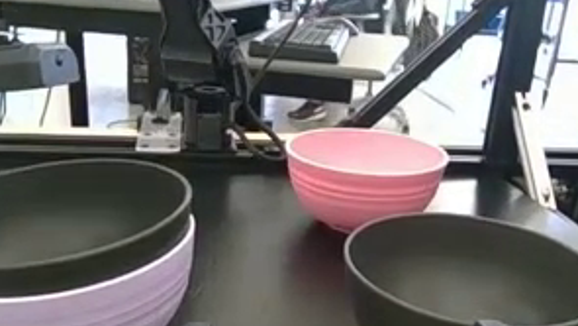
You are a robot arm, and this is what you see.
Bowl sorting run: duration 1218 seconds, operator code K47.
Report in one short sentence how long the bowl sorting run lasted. The bowl sorting run lasted 1218 seconds.
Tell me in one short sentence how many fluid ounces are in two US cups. Two US cups contain 16 US fluid ounces.
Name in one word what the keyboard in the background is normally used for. Typing
Do you think point (24, 20) or the lavender bowl at (65, 317) is closer to the camera? The lavender bowl at (65, 317)
Which is nearer in depth, the black bowl at (55, 220) or point (567, 79)? The black bowl at (55, 220)
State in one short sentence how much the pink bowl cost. I can't tell the pink bowl's price from a photo.
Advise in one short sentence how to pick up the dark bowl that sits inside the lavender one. Grip its rim and lift it straight up gently, so the lavender bowl isn't dragged along.
